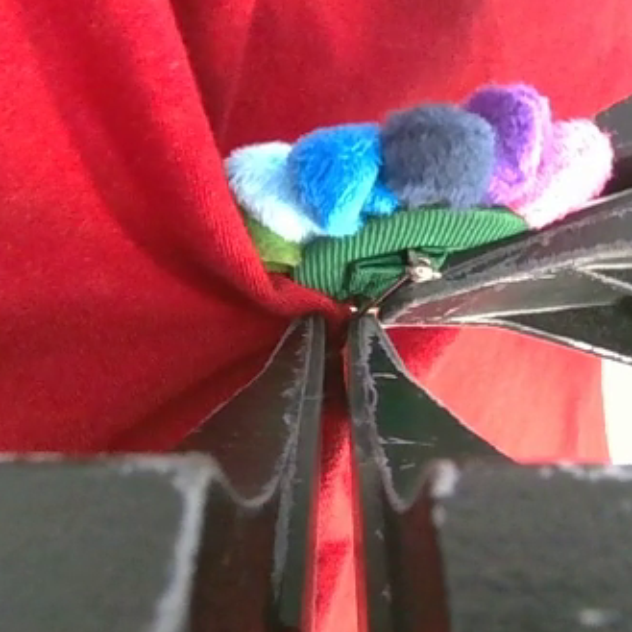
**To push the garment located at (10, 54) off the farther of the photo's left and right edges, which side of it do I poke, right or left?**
left

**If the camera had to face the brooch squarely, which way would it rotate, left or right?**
right

